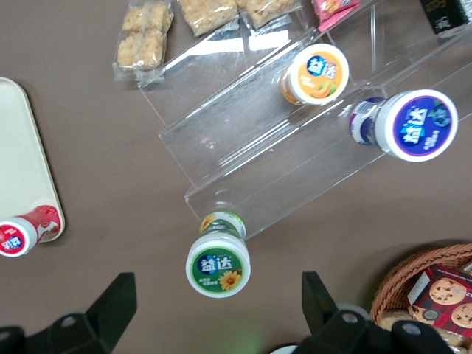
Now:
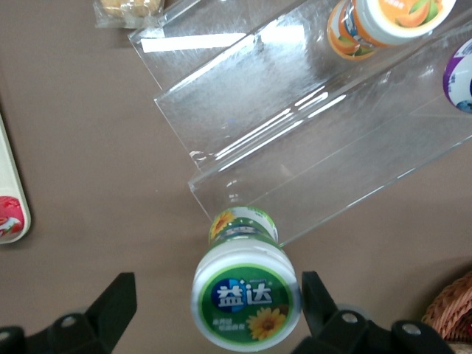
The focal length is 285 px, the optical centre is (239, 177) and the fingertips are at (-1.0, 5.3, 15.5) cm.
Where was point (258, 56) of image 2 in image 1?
[232, 102]
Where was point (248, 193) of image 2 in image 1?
[229, 200]
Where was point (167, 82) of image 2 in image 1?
[167, 118]
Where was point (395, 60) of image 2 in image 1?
[319, 112]
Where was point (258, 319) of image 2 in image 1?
[225, 278]
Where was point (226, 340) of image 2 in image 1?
[207, 291]
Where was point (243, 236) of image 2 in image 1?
[216, 231]
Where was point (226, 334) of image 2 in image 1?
[207, 287]
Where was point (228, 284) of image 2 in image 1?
[206, 258]
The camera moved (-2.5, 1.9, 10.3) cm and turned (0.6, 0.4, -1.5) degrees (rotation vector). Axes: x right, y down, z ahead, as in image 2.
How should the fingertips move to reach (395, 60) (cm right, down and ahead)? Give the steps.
In image 1: (319, 112)
Lens distortion: small
With the camera's turn undone = (319, 112) rotated by (-0.6, -0.4, 1.5) degrees = (318, 117)
Disparity in x = 318 - 395 = -77 px
Pixels from centre = 318 - 239 = 79 px
Depth = (focal length * move right - pixels from centre * move ahead) / disparity = (285 * (-2.5) - 79 * 10.3) / (-77) = (-712.5 - 813.7) / (-77) = -1526.2 / (-77) = 19.8 cm
Right of the camera: about 11.0 cm
Down from the camera: about -8.2 cm
From the fingertips = (right, down, depth) - fingertips = (11.0, -8.2, 19.8) - (-1.0, 5.3, 15.5) = (12.0, -13.5, 4.3) cm
Between the fingers? no
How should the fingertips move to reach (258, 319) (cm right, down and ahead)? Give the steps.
In image 1: (225, 278)
Lens distortion: small
With the camera's turn undone = (225, 278) rotated by (-0.6, -0.4, 1.5) degrees = (220, 281)
Disparity in x = 220 - 258 = -38 px
Pixels from centre = 220 - 239 = -19 px
Depth = (focal length * move right - pixels from centre * move ahead) / disparity = (285 * (-2.5) - (-19) * 10.3) / (-38) = (-712.5 - (-195.7)) / (-38) = -516.8 / (-38) = 13.6 cm
Right of the camera = (x - centre x) * depth / focal length = (258 - 239) * 13.6 / 285 = 0.9 cm
Down from the camera = (y - centre y) * depth / focal length = (319 - 177) * 13.6 / 285 = 6.8 cm
From the fingertips = (right, down, depth) - fingertips = (0.9, 6.8, 13.6) - (-1.0, 5.3, 15.5) = (1.9, 1.5, -1.9) cm
Between the fingers? maybe
